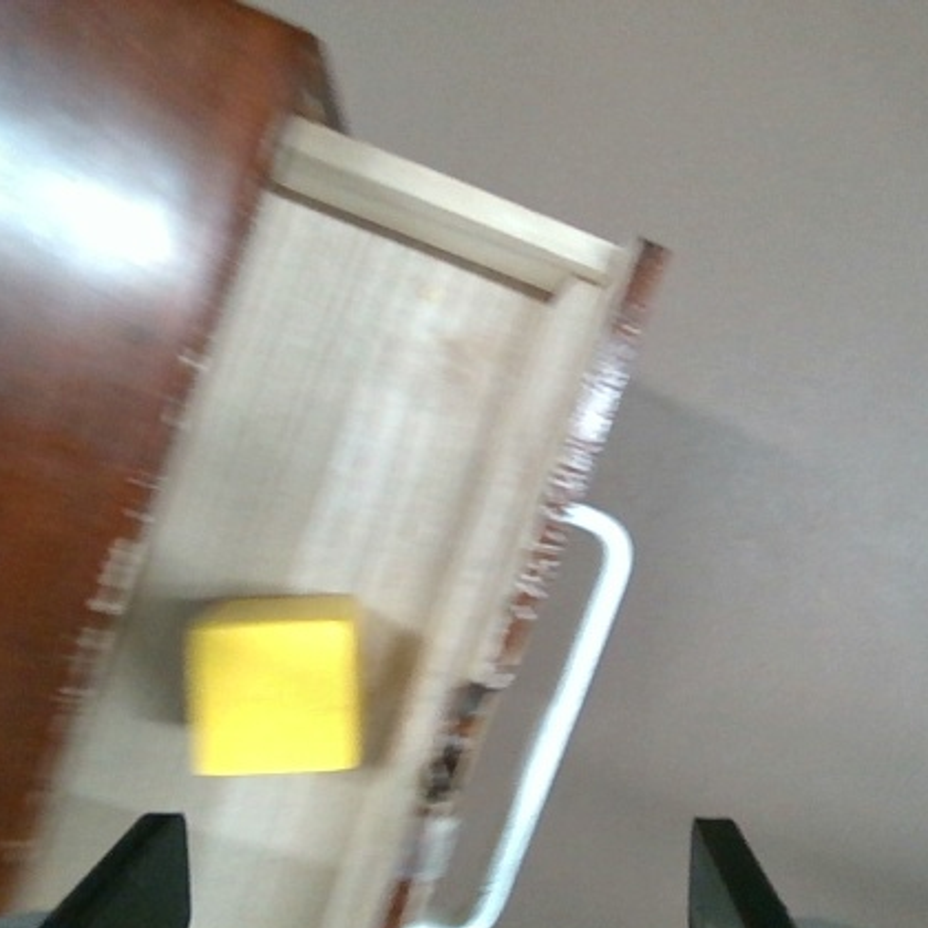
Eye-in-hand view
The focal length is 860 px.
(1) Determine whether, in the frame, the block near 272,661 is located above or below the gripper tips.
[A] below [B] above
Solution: B
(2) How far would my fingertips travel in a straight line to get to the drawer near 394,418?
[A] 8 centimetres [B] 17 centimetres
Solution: B
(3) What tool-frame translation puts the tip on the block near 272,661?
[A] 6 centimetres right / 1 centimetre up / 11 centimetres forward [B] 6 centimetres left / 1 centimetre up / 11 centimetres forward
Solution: B
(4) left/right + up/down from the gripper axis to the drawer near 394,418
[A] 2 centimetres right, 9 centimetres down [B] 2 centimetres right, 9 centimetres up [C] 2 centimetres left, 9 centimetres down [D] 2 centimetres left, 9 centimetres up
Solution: D
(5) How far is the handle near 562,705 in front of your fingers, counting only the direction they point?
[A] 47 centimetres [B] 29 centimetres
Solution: B
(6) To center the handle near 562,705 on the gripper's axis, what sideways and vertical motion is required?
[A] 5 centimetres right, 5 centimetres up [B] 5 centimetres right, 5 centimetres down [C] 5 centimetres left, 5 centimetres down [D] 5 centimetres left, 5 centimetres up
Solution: B
